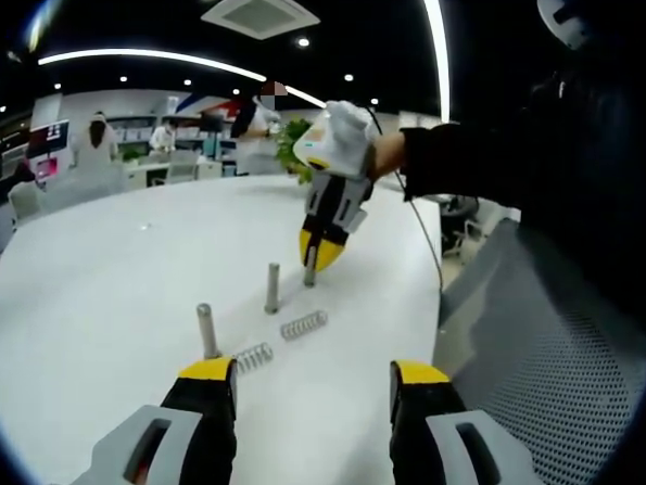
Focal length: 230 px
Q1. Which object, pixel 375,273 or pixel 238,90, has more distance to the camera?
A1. Pixel 238,90

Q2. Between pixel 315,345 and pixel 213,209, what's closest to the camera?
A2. Pixel 315,345

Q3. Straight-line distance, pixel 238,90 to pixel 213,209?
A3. About 200.8 inches

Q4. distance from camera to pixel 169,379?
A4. About 5.3 inches

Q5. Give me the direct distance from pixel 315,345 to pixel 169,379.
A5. About 5.7 inches

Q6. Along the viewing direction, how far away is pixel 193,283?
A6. About 10.6 inches

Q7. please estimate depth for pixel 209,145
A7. About 140.6 inches

